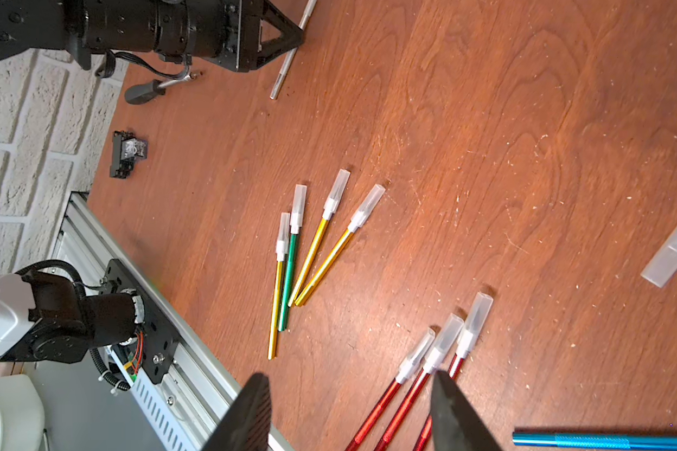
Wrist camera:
<question>In the camera image, with column numbers increasing rightward, does the loose translucent whitish plastic cap at column 674, row 253 have a larger or smaller column number than the gripper?</question>
<answer>larger</answer>
<question>Sideways bump of the loose translucent whitish plastic cap at column 674, row 253 with the gripper: leading edge is left or right, camera view?</question>
<answer>right</answer>
